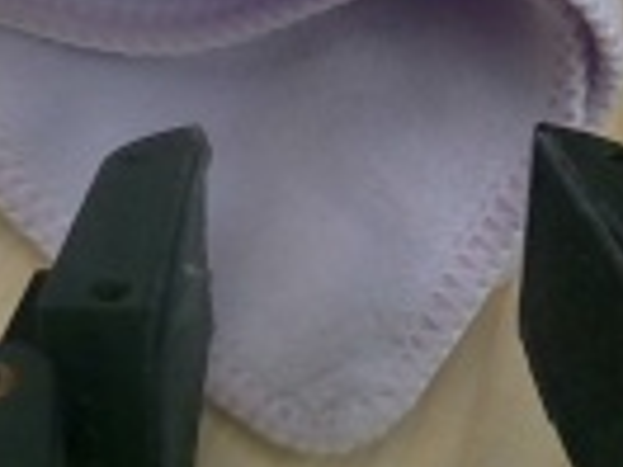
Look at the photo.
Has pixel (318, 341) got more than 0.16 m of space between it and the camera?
No
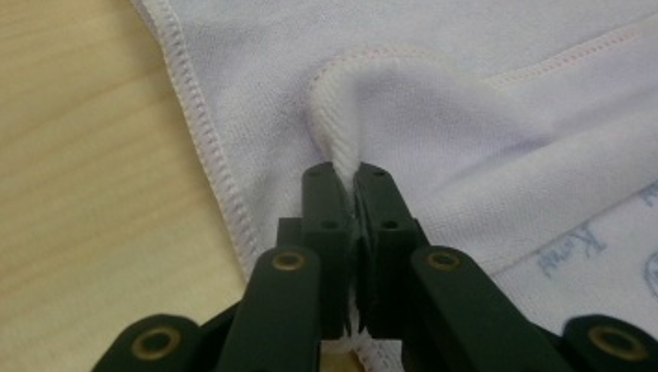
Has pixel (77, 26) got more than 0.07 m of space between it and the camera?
Yes
